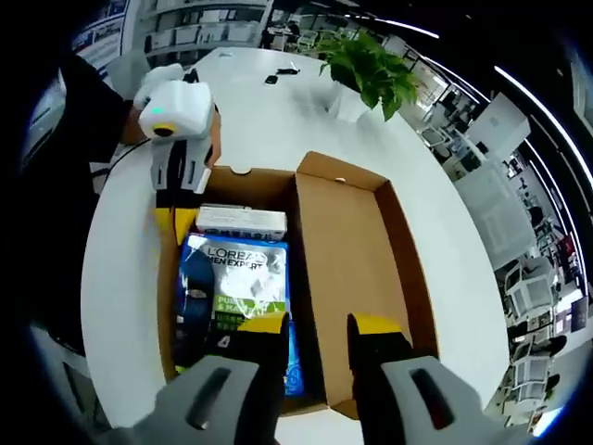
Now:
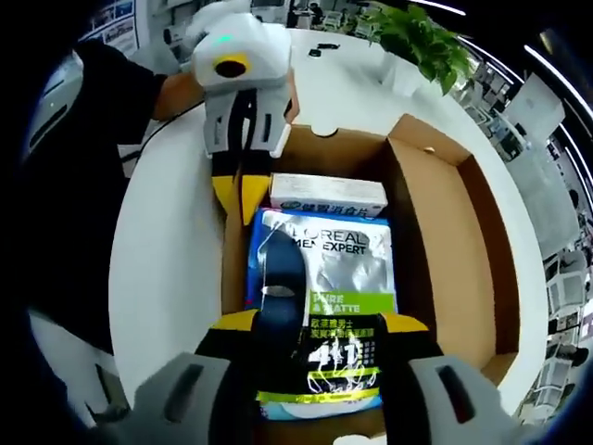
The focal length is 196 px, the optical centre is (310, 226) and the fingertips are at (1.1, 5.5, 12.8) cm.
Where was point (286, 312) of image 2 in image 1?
[200, 309]
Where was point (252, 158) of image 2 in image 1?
[182, 195]
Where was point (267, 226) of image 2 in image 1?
[190, 247]
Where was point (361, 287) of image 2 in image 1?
[256, 294]
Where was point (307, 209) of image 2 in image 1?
[224, 234]
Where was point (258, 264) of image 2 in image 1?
[183, 274]
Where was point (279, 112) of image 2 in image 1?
[201, 160]
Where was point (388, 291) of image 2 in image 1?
[280, 298]
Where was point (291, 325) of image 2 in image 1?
[203, 318]
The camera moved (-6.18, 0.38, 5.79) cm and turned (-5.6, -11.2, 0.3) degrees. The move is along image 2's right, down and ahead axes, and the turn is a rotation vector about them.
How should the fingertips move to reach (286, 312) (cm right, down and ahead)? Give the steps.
Match in image 1: (200, 309)
Lens distortion: too large to triangulate
Depth by eye: about 13.9 cm
Right of the camera: about -1.8 cm
Down from the camera: about 6.6 cm
Offset = (right, down, depth) - fingertips = (-1.8, 6.6, 13.9) - (1.1, 5.5, 12.8) = (-2.9, 1.1, 1.1) cm
Between the fingers? maybe
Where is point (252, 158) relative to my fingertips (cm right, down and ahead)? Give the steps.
Match in image 1: (182, 195)
Lens distortion: too large to triangulate
Depth by eye: about 15.7 cm
Right of the camera: about -5.0 cm
Down from the camera: about -5.9 cm
Offset = (right, down, depth) - fingertips = (-5.0, -5.9, 15.7) - (1.1, 5.5, 12.8) = (-6.1, -11.4, 2.9) cm
Between the fingers? no
